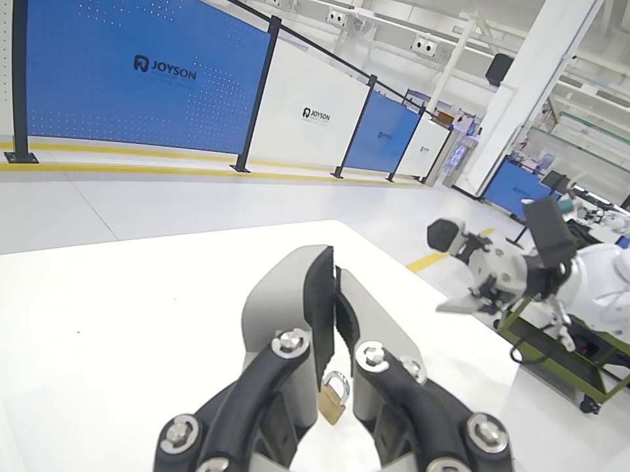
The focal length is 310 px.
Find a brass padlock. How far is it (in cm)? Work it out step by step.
Location: (330, 404)
Edges: (326, 418), (340, 372)
Size in pixels = sqrt((340 - 326)**2 + (418 - 372)**2) = 48 px
True size ~ 5.7 cm
Depth = focal length * true size / size in pixels = 310 * 5.7 / 48 = 36.8 cm
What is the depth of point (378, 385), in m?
0.09
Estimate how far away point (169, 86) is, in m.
2.00
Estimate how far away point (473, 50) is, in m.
6.15
